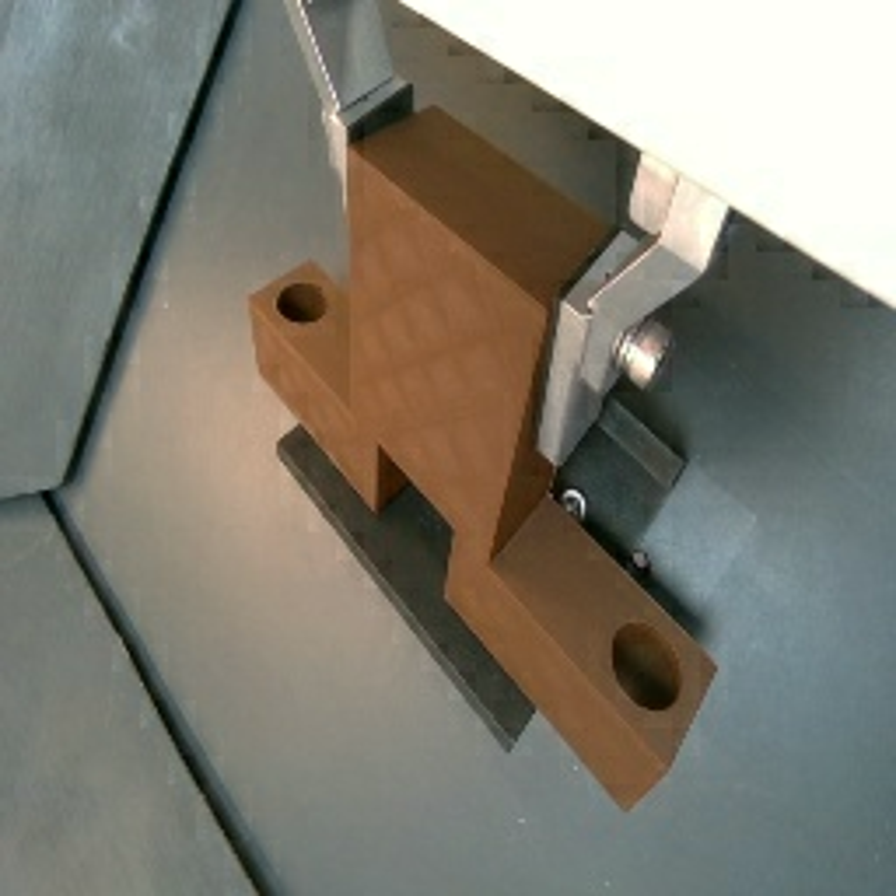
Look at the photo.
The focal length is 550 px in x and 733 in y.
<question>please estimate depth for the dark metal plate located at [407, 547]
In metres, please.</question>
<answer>0.20m</answer>
